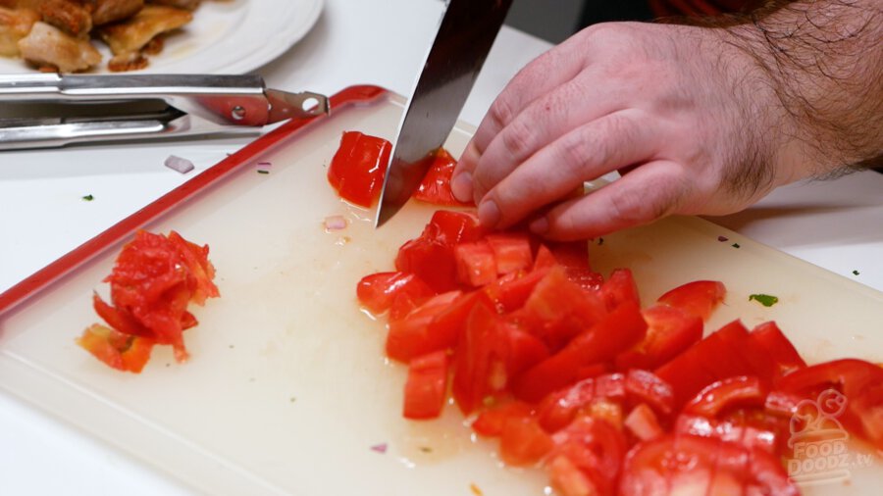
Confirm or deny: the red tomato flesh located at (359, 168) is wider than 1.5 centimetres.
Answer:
yes
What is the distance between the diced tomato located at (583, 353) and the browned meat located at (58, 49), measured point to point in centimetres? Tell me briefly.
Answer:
It comes to 26.0 centimetres.
